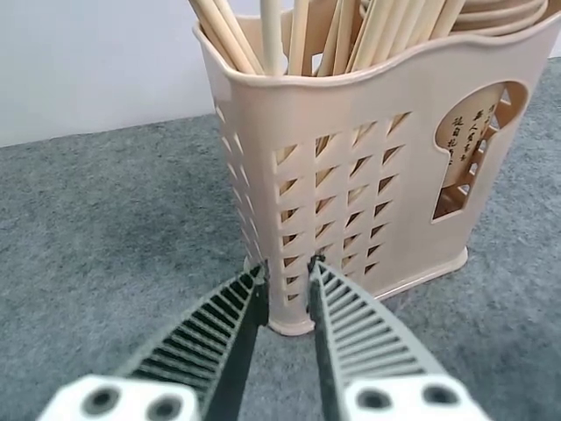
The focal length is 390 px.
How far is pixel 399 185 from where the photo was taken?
18.2 cm

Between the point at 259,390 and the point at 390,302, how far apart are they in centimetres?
9.4

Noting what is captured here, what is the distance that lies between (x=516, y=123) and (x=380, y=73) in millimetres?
91

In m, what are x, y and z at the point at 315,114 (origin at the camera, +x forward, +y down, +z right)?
(0.136, -0.033, 0.012)

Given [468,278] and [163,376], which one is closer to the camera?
[163,376]

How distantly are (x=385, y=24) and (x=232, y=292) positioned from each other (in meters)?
0.097

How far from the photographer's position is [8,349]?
0.235 metres

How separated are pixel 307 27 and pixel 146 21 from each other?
23.0 cm

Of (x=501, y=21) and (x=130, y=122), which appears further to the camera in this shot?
(x=130, y=122)

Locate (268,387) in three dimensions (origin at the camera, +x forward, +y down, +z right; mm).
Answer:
(210, 94, -6)

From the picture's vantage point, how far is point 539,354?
21.1 centimetres

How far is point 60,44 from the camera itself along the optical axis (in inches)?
14.00

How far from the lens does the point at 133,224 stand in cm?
30.9

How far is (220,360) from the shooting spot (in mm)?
89

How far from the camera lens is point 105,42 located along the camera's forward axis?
362 millimetres

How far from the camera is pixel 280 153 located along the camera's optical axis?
14.4cm

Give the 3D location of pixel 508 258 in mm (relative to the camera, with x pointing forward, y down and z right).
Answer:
(261, 32, 150)

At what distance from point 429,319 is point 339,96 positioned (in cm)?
15.7

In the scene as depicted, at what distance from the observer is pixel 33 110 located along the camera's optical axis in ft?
1.274

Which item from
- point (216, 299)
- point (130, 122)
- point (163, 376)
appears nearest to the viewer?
point (163, 376)

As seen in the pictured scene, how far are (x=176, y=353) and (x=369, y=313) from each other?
4.9 centimetres

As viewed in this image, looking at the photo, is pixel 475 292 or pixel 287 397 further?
pixel 475 292

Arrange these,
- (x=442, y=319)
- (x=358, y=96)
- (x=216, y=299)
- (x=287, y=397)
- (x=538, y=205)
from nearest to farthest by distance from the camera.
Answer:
(x=216, y=299)
(x=358, y=96)
(x=287, y=397)
(x=442, y=319)
(x=538, y=205)
